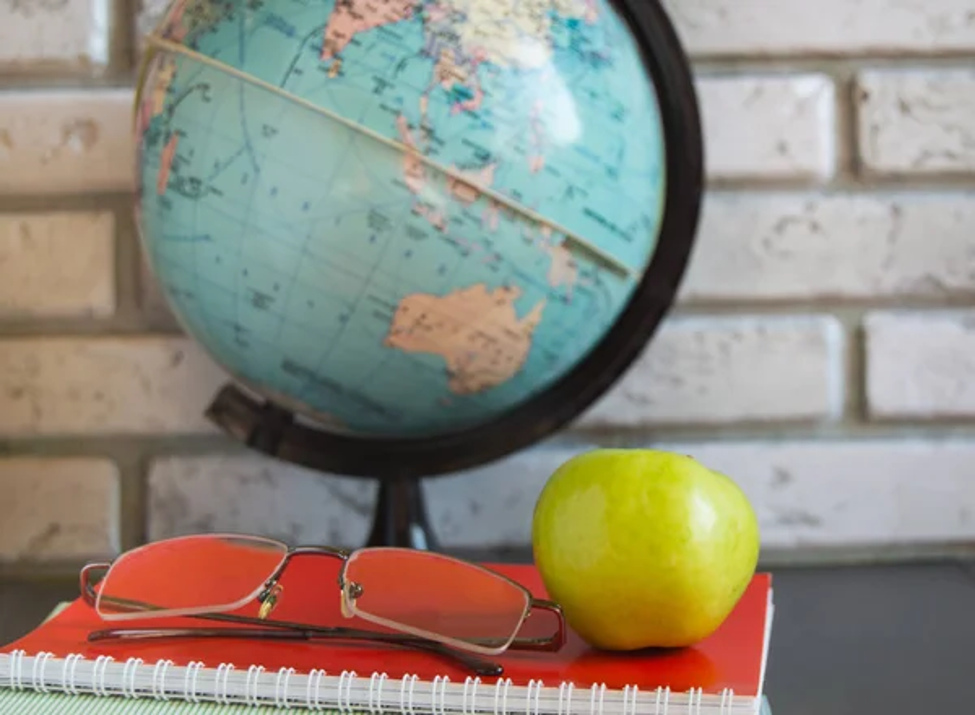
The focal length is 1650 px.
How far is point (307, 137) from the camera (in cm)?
50.2
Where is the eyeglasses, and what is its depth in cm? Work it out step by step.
Pixel: (364, 595)
Opposite edges: (82, 576), (563, 618)
Apparent size = √((563 - 82)² + (618 - 576)²) = 483 px
Physical size ≈ 14.5 cm
Depth = focal length · physical size / apparent size = 1650 · 14.5 / 483 = 49.5 cm
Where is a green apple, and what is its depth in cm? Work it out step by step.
Pixel: (644, 546)
Opposite edges: (532, 524), (754, 569)
Apparent size = √((754 - 532)² + (569 - 524)²) = 227 px
Physical size ≈ 6.4 cm
Depth = focal length · physical size / apparent size = 1650 · 6.4 / 227 = 46.5 cm
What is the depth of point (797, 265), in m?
0.67
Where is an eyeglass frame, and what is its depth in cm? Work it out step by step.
Pixel: (327, 631)
Opposite edges: (83, 597), (561, 631)
Apparent size = √((561 - 83)² + (631 - 597)²) = 479 px
Physical size ≈ 14.0 cm
Depth = focal length · physical size / apparent size = 1650 · 14.0 / 479 = 48.2 cm
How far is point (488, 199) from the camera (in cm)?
50.5
